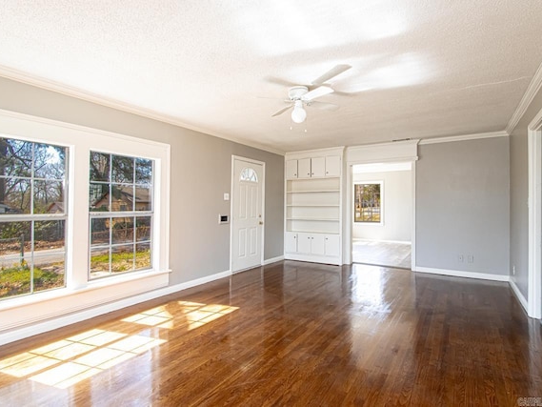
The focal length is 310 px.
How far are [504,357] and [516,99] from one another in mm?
2779

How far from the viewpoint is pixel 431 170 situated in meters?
5.74

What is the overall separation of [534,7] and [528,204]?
256 cm

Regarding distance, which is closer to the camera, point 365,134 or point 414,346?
point 414,346

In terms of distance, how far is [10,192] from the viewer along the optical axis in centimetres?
282

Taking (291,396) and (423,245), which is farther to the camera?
(423,245)

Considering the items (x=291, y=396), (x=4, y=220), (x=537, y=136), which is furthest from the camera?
(x=537, y=136)

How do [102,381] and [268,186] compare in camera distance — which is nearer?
[102,381]

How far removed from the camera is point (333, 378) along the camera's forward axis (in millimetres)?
2263

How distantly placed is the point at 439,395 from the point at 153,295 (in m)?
3.36

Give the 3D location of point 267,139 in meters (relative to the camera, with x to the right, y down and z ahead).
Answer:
(-0.08, -1.17, 5.63)

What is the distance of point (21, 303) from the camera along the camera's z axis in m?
2.80

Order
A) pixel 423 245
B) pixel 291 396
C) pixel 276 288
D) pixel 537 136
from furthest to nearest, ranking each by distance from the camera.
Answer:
pixel 423 245, pixel 276 288, pixel 537 136, pixel 291 396

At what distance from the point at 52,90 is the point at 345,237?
542 cm

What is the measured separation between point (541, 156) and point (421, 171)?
236cm

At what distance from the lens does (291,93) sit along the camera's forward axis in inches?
124

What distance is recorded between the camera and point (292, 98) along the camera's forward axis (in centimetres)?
320

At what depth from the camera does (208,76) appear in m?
2.89

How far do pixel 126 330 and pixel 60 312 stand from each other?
0.74 metres

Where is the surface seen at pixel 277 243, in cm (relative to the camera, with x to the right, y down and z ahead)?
(14, 89, 684)

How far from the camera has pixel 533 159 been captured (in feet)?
11.5

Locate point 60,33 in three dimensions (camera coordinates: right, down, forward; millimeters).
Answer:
(-1503, -1209, 2146)

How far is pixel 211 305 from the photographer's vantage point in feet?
12.5
